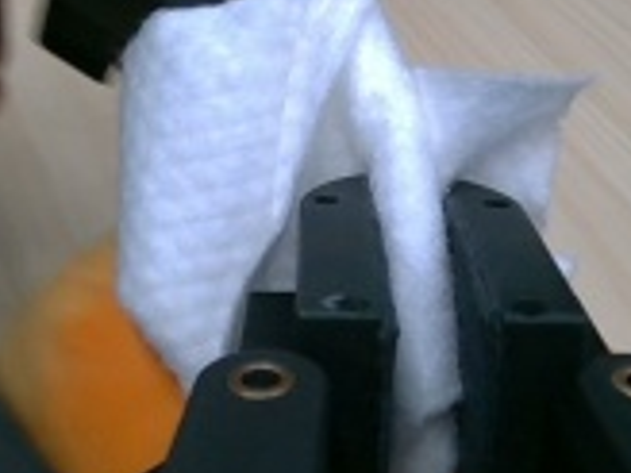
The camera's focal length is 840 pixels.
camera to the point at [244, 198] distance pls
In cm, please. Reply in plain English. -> The z-distance from the camera to the point at [244, 198] is 10 cm.
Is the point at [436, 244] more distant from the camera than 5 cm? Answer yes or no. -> yes
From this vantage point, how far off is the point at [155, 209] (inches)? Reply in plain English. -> Along the camera's viewing axis, the point at [155, 209] is 4 in out.
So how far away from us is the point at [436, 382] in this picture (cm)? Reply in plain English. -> The camera is separated from the point at [436, 382] by 9 cm.
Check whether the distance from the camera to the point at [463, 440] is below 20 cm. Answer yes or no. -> yes
